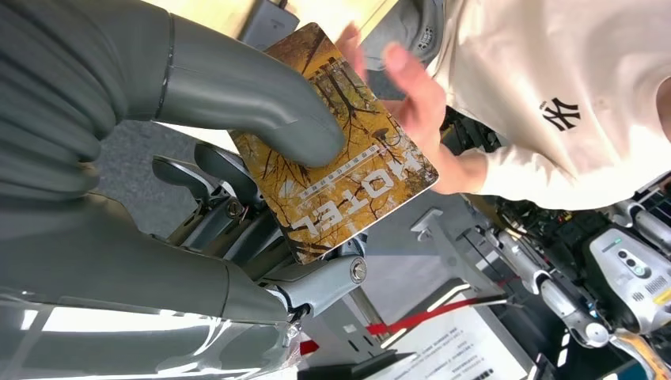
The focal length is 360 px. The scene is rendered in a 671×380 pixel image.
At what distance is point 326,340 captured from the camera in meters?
1.186

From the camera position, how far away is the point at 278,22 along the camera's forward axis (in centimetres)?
38.6

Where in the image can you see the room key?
(349, 170)

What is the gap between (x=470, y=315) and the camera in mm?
5640

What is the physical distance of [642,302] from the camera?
1392 millimetres

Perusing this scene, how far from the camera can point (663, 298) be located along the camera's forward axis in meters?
1.380

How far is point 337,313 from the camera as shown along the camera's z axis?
4.091ft

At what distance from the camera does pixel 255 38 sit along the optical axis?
38.8 cm

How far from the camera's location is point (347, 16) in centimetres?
44.5
